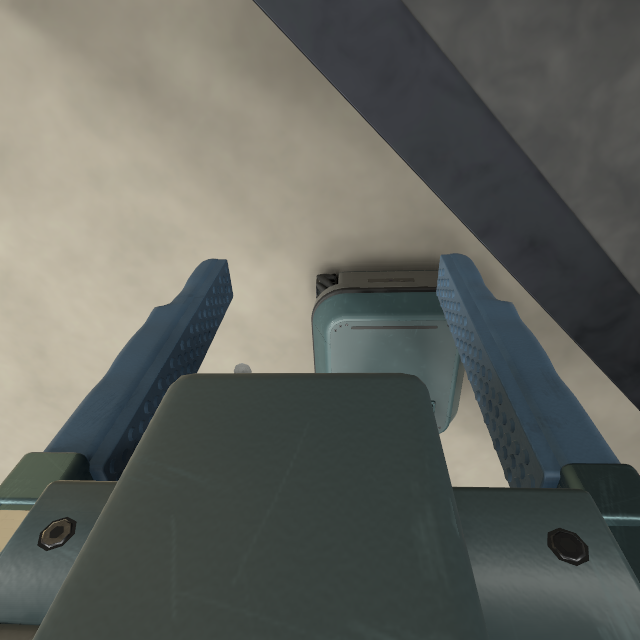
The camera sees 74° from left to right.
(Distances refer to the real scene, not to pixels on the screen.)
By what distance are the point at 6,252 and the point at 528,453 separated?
5.845 ft

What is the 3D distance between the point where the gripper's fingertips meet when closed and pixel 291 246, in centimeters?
124.1

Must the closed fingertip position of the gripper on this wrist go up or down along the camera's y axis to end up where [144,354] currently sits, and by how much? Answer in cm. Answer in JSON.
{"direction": "down", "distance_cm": 2.6}

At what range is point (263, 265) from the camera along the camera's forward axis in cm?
142.6

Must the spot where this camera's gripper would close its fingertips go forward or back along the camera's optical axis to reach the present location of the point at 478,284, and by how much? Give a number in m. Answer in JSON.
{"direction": "back", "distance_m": 0.030}

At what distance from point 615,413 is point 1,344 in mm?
2419

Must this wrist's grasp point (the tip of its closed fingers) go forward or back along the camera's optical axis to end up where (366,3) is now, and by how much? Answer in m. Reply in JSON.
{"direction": "forward", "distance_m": 0.175}

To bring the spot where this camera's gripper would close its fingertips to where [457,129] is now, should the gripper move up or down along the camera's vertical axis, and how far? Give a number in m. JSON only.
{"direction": "up", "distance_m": 0.156}

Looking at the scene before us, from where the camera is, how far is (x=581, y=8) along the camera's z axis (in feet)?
1.095

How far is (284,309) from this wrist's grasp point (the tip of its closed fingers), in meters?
1.350

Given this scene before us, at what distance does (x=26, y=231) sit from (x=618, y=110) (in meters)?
1.612

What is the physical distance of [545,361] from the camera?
0.334 feet

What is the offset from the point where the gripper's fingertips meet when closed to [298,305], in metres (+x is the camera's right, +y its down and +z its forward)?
(-0.080, -0.034, 1.331)

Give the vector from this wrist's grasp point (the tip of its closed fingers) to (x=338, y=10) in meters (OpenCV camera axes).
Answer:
(0.010, -0.234, 0.179)

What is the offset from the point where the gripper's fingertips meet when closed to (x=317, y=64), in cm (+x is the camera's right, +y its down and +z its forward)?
(-0.7, -20.2, 19.9)

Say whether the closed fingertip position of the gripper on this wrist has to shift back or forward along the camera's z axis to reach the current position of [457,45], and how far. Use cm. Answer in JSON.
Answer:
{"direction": "forward", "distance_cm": 18.3}

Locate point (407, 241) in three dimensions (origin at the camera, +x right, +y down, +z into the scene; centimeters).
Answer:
(27.8, -24.9, 135.4)

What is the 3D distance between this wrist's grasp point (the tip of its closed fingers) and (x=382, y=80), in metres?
0.283

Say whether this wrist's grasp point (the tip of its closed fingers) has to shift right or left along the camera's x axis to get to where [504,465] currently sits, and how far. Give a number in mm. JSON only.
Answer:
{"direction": "right", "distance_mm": 36}

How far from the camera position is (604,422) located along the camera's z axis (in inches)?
67.06
